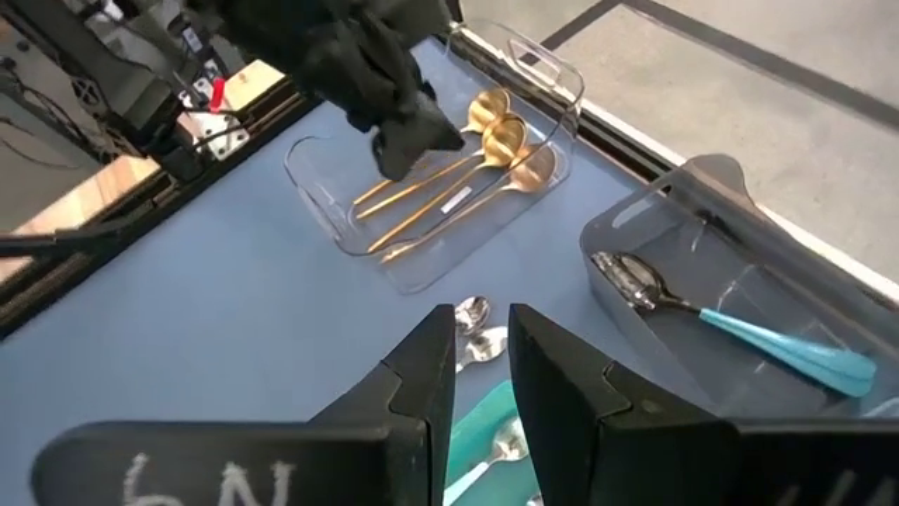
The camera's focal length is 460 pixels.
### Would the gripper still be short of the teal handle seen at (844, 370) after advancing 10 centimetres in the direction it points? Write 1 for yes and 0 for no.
1

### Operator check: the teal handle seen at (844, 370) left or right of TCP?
right

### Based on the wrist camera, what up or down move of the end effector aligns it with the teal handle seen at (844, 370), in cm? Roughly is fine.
13 centimetres down

